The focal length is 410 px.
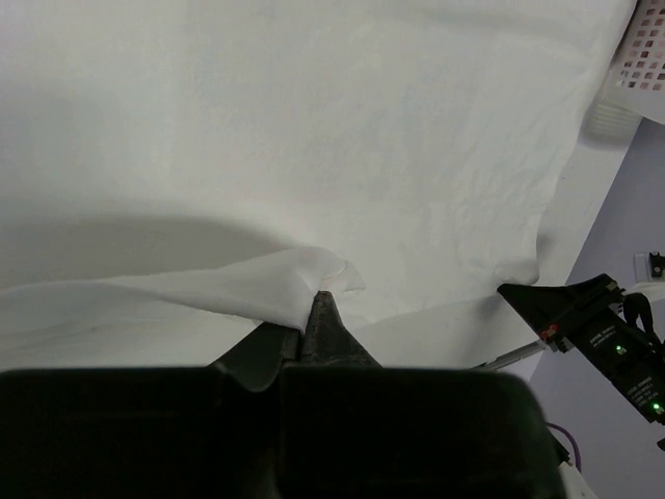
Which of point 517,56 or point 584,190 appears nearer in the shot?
point 517,56

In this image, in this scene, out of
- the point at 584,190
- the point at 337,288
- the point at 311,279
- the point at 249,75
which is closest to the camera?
the point at 249,75

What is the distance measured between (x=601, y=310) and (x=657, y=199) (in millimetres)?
342

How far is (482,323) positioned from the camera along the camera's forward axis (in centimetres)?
57.0

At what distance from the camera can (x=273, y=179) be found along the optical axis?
26.5cm

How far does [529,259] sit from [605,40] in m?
0.271

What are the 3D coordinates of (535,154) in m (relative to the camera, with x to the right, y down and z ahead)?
(0.240, -0.113, 0.460)

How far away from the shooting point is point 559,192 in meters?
0.543

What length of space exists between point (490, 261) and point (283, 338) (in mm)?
459

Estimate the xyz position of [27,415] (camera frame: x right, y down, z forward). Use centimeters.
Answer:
(-2.4, 1.3, 3.2)

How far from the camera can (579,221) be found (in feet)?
2.083

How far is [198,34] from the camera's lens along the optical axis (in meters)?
0.203

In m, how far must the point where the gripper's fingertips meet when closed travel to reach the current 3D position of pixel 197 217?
0.124

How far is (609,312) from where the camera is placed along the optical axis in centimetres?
42.5

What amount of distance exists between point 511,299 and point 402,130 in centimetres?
30.1

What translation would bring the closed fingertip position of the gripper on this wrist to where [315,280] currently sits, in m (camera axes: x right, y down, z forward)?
(-0.002, 0.004, 0.162)

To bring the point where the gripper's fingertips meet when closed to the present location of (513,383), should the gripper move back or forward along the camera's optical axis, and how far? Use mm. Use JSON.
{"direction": "back", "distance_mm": 115}

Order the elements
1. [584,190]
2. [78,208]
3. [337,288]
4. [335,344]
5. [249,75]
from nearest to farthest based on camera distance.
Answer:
1. [335,344]
2. [78,208]
3. [249,75]
4. [337,288]
5. [584,190]

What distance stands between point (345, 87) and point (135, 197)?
0.149 m

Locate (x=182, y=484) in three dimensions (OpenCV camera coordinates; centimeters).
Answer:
(-1.1, 1.8, 3.2)

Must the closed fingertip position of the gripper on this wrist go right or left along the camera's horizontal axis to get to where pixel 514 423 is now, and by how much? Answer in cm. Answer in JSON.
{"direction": "right", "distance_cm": 2.0}

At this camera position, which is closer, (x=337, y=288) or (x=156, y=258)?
(x=156, y=258)

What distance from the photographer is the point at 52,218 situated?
19.9 cm

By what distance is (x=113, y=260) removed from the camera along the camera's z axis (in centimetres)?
22.4

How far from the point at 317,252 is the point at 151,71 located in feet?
0.542

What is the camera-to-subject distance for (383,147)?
0.312m

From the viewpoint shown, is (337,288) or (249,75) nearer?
(249,75)
